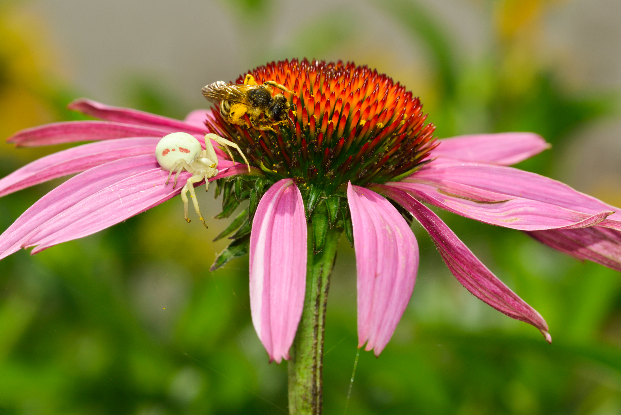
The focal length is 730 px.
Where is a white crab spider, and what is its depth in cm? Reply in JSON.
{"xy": [191, 162], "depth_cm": 10.2}
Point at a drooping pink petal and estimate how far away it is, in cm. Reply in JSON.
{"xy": [498, 207], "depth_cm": 10.3}
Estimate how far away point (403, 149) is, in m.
0.115
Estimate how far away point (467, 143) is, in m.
0.143
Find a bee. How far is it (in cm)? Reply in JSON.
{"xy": [250, 102], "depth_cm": 10.8}
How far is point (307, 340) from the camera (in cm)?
9.9
